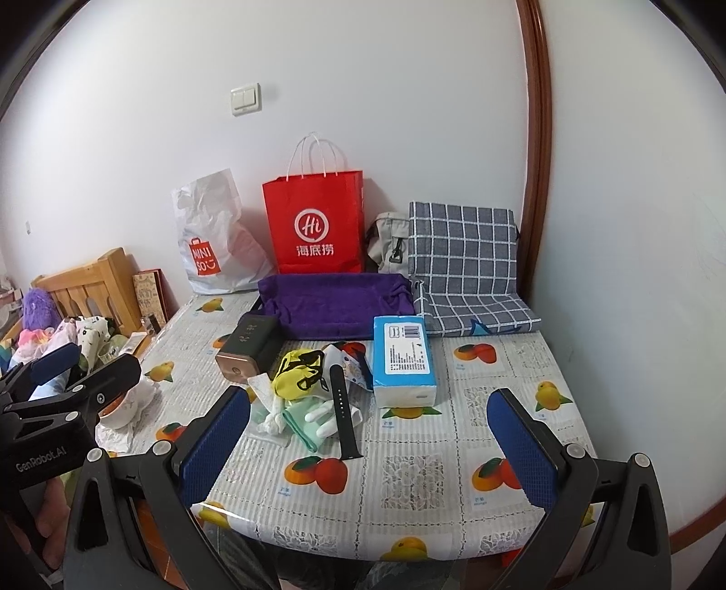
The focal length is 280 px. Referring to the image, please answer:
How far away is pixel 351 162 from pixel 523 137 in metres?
0.50

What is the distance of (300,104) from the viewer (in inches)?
22.63

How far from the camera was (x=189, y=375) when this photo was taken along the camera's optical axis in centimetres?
45.2

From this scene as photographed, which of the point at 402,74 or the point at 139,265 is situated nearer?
the point at 402,74

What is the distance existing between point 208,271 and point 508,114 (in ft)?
2.97

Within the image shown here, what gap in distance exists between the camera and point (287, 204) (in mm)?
615

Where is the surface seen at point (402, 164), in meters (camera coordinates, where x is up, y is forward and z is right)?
(0.384, 0.666, 0.087)

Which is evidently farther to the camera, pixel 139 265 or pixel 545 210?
pixel 139 265

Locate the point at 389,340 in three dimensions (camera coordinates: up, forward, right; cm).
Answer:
(-4.9, 44.2, 3.1)

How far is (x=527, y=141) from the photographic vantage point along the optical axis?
1.951 ft

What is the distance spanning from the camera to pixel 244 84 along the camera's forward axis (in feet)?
1.73

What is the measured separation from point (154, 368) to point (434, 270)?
2.151 ft

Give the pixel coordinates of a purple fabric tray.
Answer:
(335,302)

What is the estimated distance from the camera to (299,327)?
0.52 meters

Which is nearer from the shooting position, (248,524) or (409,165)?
(248,524)

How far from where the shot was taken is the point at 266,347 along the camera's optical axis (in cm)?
45.2

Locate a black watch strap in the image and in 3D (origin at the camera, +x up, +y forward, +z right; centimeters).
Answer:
(342, 415), at (-14.4, 36.0, -3.7)

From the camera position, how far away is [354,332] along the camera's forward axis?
1.697 ft

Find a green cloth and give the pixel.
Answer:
(299, 422)

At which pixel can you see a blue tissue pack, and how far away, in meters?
(402, 358), 0.408 meters

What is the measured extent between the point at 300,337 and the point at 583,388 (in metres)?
0.65
